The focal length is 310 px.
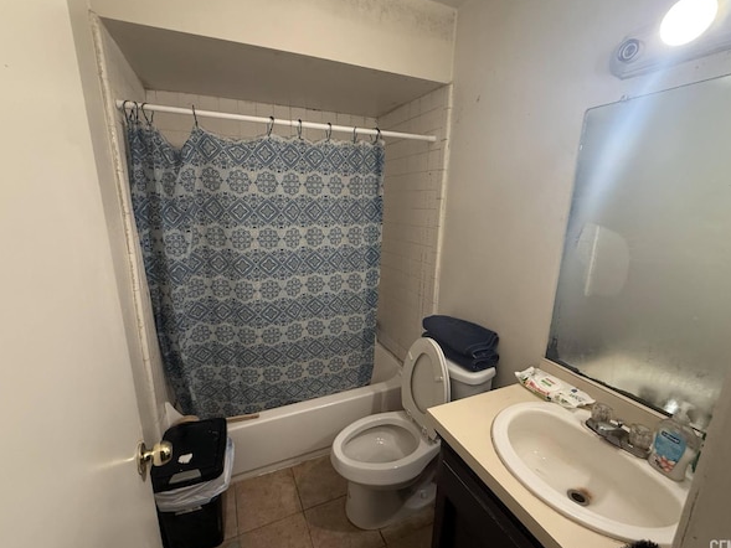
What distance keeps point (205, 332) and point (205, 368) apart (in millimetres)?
213

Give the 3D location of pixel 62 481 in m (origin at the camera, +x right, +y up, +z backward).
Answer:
(-0.41, -0.28, -0.42)

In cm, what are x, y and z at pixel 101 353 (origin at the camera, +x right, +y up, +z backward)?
(-49, -15, -58)

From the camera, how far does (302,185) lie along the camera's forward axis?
65.0 inches

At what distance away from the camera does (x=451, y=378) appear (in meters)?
1.35

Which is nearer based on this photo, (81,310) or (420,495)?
(81,310)

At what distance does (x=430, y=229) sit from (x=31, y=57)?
63.7 inches

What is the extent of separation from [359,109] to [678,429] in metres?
2.15

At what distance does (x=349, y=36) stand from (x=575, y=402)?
1.68m

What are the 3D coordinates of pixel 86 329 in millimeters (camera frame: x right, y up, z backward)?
(-478, -95, -530)

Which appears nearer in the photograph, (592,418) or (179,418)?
(592,418)

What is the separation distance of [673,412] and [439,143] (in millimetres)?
1439

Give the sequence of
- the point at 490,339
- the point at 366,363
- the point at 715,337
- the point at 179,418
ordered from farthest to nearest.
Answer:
the point at 366,363 → the point at 179,418 → the point at 490,339 → the point at 715,337

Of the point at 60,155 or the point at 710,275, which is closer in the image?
the point at 60,155

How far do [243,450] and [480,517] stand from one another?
1279 mm

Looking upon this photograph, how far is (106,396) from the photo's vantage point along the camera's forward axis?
1.89 ft

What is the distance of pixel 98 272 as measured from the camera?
2.01ft

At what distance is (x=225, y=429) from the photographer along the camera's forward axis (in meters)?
1.46

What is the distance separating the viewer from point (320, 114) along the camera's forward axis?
2161 millimetres

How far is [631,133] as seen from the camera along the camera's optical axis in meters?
0.95

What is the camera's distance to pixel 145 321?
1.38 metres

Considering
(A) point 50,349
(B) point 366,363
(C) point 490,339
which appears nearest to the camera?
(A) point 50,349

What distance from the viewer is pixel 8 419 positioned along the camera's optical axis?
332mm
